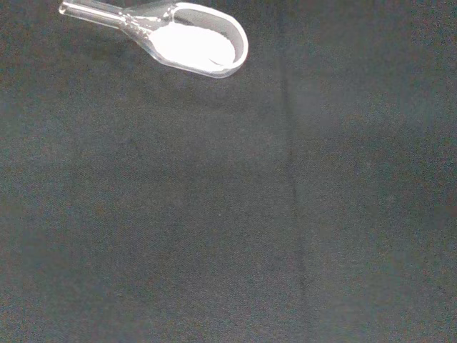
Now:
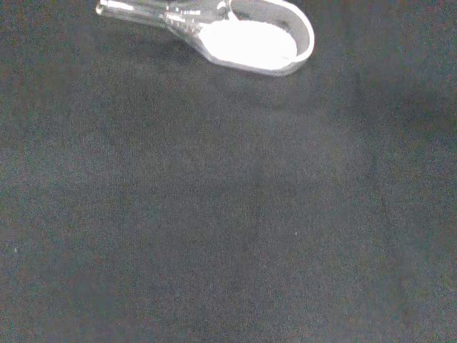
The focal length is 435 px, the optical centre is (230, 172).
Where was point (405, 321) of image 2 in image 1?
[300, 287]
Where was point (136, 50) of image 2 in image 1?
[93, 47]
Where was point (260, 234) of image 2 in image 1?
[190, 213]
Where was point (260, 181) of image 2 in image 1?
[194, 169]
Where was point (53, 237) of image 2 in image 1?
[15, 209]
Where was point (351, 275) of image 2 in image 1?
[261, 249]
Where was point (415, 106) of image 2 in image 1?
[333, 110]
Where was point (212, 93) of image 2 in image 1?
[158, 90]
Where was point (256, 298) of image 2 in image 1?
[181, 265]
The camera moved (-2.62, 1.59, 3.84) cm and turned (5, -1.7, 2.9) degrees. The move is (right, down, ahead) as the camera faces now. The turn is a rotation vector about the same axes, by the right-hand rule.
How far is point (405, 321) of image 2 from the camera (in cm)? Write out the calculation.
Same point in image 1: (300, 287)
Lens distortion: small
With the camera's turn undone = (300, 287) rotated by (-5, 1.7, -2.9) degrees = (322, 325)
Parallax in x = 322 − 405 = -83 px
Pixels from centre = 322 − 230 = 92 px
Depth = (focal length × move right − pixels from centre × move ahead) ÷ parallax = (435 × (-2.62) − 92 × 3.84) ÷ (-83) = (-1139.7 − 353.28) ÷ (-83) = -1492.98 ÷ (-83) = 18.0 cm
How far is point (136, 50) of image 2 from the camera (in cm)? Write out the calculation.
Same point in image 1: (93, 47)
Lens distortion: small
With the camera's turn undone = (93, 47) rotated by (-5, 1.7, -2.9) degrees = (105, 95)
Parallax in y = 95 − 50 = 45 px
Pixels from centre = 95 − 172 = -77 px
Depth = (focal length × move down − pixels from centre × move ahead) ÷ parallax = (435 × 1.59 − (-77) × 3.84) ÷ 45 = (691.65 − (-295.68)) ÷ 45 = 987.33 ÷ 45 = 21.9 cm
